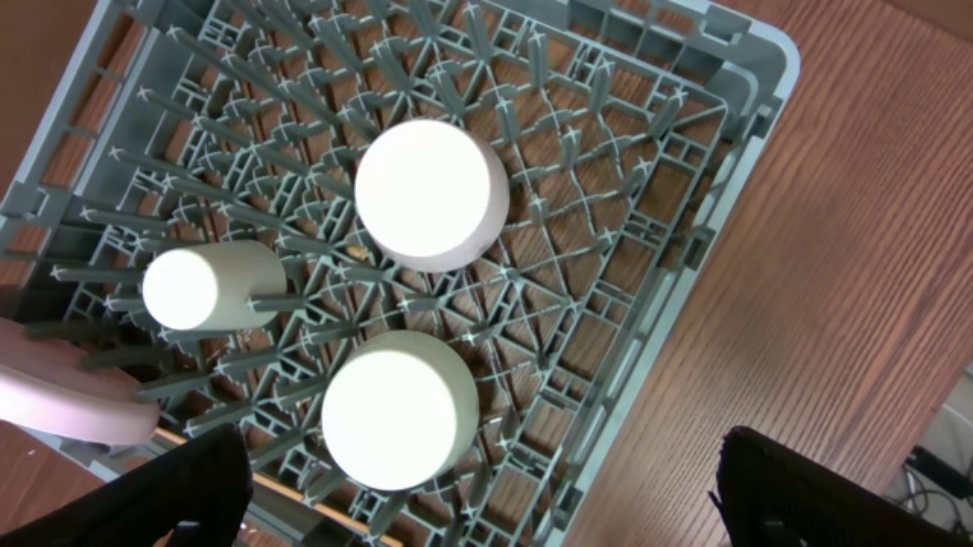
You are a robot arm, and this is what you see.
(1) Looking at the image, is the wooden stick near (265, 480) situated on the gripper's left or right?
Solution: Left
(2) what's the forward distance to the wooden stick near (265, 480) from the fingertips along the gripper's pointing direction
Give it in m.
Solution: 0.233 m
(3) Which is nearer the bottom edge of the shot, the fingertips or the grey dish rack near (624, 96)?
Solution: The fingertips
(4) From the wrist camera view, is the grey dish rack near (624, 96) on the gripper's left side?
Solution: No
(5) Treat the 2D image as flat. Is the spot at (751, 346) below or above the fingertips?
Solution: Above
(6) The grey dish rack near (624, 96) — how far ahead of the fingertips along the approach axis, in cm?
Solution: 37.2 cm
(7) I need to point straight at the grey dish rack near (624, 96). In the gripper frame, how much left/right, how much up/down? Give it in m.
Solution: Right by 0.118 m / up by 0.033 m
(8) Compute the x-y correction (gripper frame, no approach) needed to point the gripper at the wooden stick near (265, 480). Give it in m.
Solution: Left by 0.187 m / down by 0.265 m
